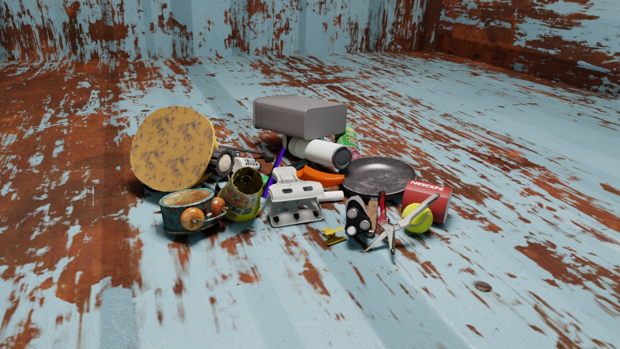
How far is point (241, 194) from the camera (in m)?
0.91
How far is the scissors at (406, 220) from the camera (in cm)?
92.8
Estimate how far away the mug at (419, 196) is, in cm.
103.5
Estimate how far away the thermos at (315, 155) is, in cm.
125.0
